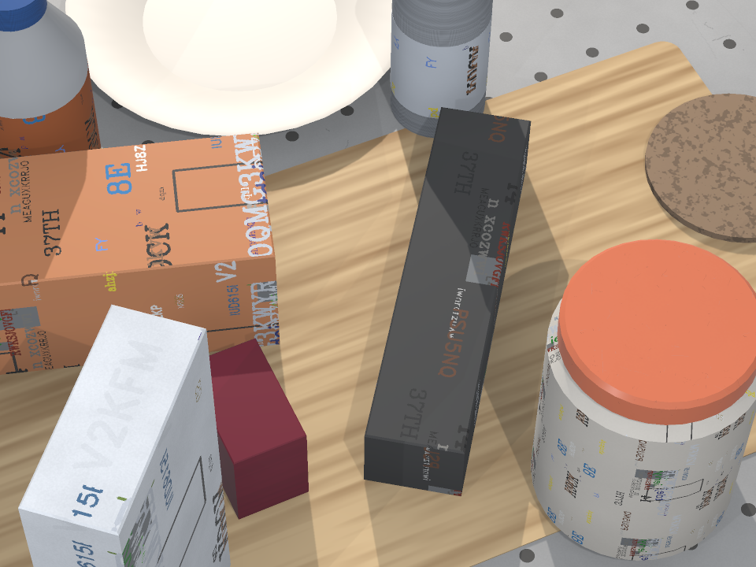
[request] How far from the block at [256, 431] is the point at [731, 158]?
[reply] around 0.288 meters
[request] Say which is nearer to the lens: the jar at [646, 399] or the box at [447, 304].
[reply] the jar
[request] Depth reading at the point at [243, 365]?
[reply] around 0.884 meters
